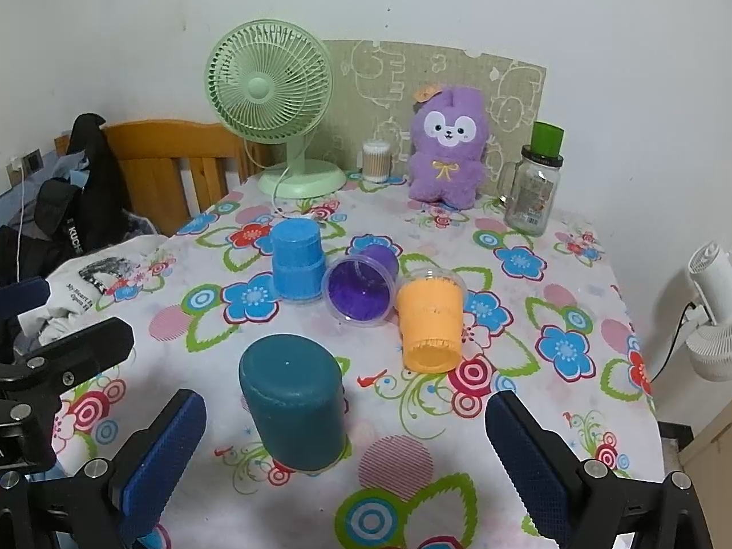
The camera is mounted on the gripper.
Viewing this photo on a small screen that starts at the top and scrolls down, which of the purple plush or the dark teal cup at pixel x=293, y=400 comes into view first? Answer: the purple plush
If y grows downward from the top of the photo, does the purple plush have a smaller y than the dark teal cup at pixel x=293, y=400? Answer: yes
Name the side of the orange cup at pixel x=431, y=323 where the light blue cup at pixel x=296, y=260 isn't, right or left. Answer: right
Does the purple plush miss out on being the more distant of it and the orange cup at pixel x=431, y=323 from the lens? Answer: no
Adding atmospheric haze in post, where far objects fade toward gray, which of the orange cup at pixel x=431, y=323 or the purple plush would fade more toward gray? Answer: the purple plush
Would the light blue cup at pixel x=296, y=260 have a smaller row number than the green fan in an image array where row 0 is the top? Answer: no
